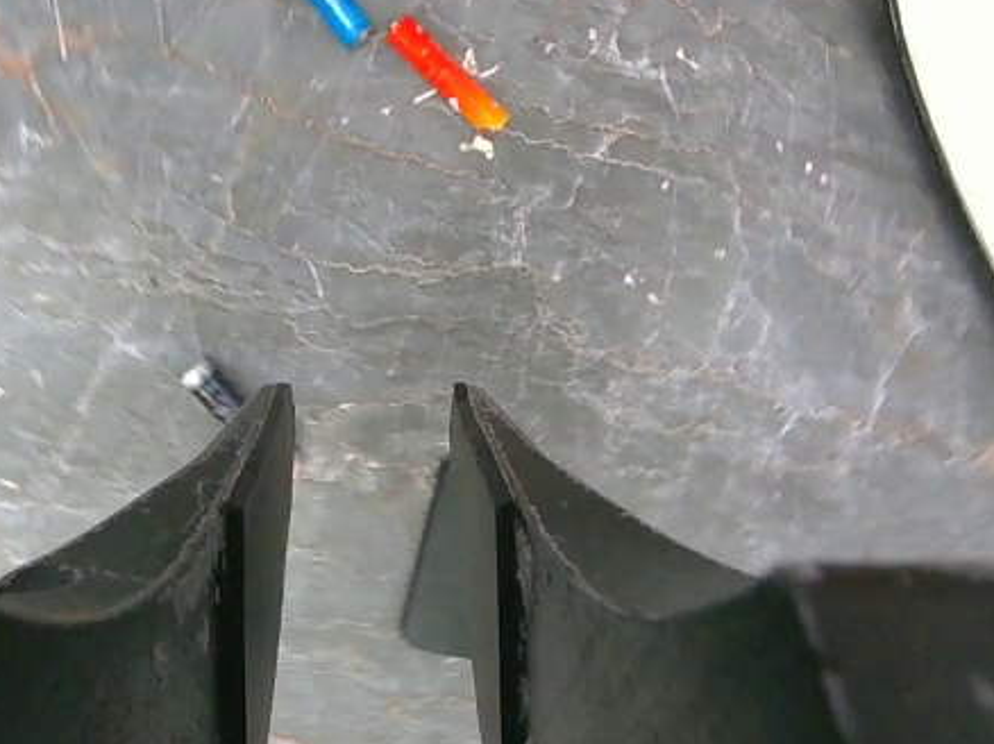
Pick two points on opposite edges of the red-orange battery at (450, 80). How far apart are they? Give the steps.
Real size ≈ 4.3 cm
Opposite edges: (394, 24), (499, 129)
Size in pixels = √((499 - 394)² + (129 - 24)²) = 148 px
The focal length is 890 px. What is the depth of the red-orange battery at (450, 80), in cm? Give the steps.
Distance = focal length · real size / size in pixels = 890 · 4.3 / 148 = 25.9 cm
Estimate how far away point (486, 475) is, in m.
0.115
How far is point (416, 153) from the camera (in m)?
0.266
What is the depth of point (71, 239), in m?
0.243
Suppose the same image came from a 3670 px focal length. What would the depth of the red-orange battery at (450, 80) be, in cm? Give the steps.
Distance = focal length · real size / size in pixels = 3670 · 4.3 / 148 = 106.6 cm
